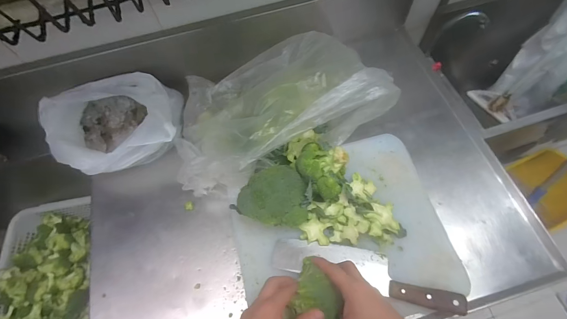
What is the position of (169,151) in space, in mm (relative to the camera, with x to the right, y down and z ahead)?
(-277, -18, 686)

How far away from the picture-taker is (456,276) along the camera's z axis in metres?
0.505

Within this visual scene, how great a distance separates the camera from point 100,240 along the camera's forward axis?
1.964 ft

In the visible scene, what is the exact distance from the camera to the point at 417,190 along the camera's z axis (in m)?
0.574

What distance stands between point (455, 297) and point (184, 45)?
32.43 inches

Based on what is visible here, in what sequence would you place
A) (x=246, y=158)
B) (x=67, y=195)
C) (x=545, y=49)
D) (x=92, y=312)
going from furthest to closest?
(x=67, y=195), (x=545, y=49), (x=92, y=312), (x=246, y=158)

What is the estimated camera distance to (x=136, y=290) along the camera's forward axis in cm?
55.7

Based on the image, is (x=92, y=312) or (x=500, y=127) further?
(x=500, y=127)

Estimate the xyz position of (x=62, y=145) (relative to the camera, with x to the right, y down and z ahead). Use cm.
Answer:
(-46.5, -2.9, 59.6)

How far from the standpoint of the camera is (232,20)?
0.782m

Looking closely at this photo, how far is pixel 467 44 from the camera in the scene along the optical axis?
3.665 ft

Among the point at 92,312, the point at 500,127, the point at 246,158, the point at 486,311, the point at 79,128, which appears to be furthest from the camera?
the point at 486,311

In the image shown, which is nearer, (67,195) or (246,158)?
(246,158)

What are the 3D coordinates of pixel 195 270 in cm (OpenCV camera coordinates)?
(-17.6, 22.3, 56.7)

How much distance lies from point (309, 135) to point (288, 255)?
256mm

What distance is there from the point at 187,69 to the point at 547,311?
5.912 feet

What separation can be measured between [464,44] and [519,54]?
184mm

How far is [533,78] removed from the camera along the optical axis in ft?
3.454

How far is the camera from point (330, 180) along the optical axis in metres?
0.510

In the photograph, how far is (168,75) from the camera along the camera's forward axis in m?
0.785

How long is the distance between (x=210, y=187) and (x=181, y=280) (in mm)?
192

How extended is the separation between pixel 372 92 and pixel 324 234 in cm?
27.6
